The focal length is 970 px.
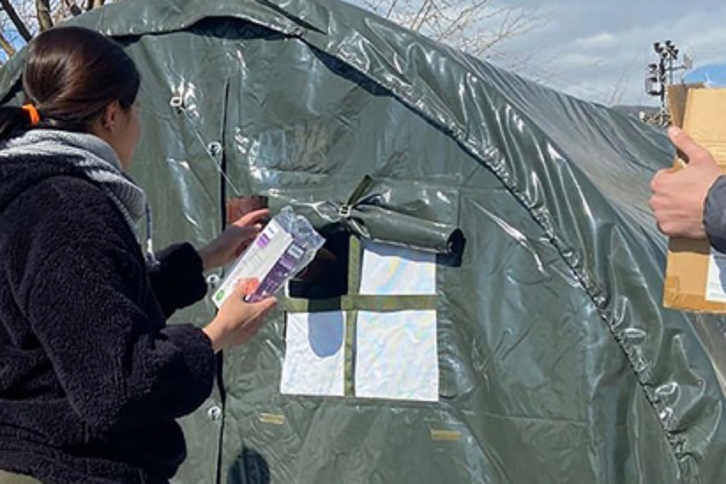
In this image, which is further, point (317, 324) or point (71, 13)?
point (71, 13)

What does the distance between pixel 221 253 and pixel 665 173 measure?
54.8 inches

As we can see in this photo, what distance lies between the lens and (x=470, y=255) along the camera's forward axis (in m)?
3.55

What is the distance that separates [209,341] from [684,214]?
0.91 metres

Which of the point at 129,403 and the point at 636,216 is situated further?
the point at 636,216

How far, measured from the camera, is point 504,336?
3485 millimetres

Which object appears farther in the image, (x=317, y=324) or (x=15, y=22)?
(x=15, y=22)

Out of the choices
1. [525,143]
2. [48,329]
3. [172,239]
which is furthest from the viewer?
[172,239]

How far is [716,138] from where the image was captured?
5.85ft

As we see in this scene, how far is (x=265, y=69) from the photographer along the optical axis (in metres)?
3.95

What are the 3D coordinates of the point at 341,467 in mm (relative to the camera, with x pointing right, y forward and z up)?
(-83, 3808, -883)

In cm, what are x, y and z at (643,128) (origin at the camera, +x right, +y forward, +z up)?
(174, 601, 71)

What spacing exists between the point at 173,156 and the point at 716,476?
2488 mm

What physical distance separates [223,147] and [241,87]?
10.2 inches

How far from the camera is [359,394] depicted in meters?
3.78

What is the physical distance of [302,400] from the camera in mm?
3902

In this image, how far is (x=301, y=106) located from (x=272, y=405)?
1.22m

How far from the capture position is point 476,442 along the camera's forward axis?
3.55 metres

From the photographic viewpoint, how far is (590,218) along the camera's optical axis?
3183 millimetres

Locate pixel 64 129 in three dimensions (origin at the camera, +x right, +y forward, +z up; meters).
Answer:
(-0.60, 1.94, 0.22)

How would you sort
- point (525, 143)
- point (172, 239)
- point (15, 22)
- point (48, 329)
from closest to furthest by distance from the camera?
point (48, 329)
point (525, 143)
point (172, 239)
point (15, 22)

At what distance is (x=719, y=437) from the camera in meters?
2.94

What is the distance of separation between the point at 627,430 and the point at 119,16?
265cm
